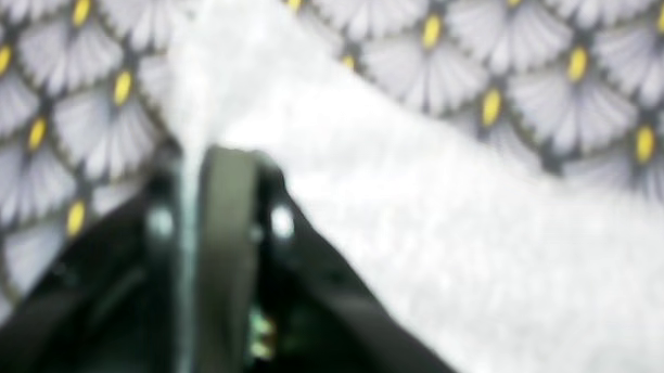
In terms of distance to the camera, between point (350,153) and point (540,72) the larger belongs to point (540,72).
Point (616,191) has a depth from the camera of 6.8 inches.
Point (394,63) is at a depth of 6.9 inches.
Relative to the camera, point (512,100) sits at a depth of 7.0 inches.
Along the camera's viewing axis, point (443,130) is 6.6 inches out.
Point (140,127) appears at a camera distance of 6.4 inches.
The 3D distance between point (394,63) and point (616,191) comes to 2.6 inches.
